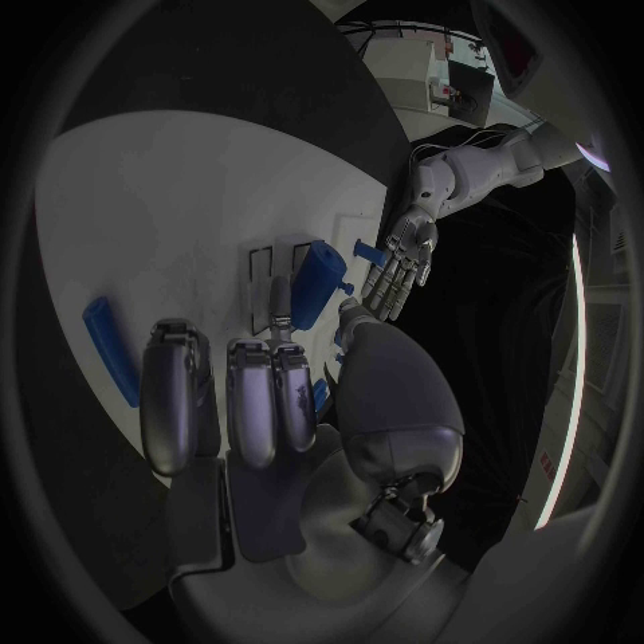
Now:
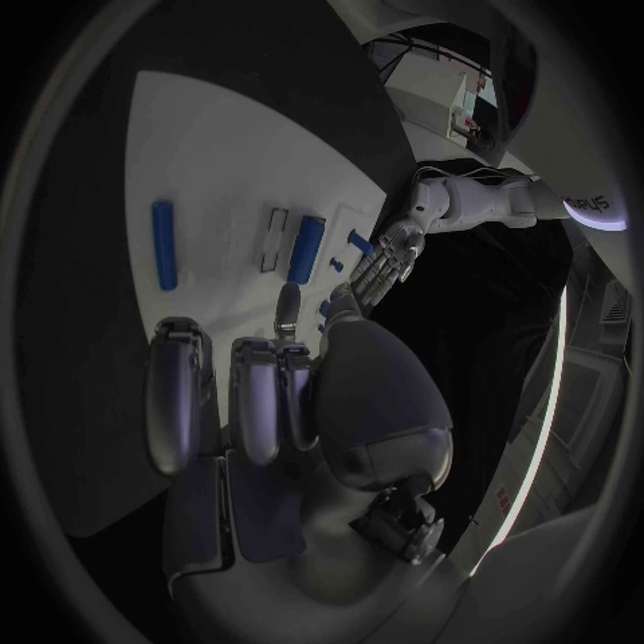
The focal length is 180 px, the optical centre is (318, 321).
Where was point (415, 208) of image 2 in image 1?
[420, 196]
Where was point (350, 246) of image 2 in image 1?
[357, 259]
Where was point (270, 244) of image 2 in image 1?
[258, 295]
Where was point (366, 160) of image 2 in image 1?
[360, 153]
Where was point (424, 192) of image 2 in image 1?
[427, 175]
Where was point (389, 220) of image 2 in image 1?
[393, 217]
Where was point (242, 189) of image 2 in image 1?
[201, 240]
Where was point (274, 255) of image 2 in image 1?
[266, 309]
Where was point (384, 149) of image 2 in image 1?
[376, 136]
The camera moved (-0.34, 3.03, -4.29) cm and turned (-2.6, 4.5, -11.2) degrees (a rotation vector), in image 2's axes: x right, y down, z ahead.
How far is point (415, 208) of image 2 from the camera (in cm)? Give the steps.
Same point in image 1: (420, 196)
Lens distortion: too large to triangulate
Estimated depth ≈ 31.9 cm
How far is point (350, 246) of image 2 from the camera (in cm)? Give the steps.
Same point in image 1: (357, 259)
Lens distortion: too large to triangulate
Estimated depth ≈ 30.5 cm
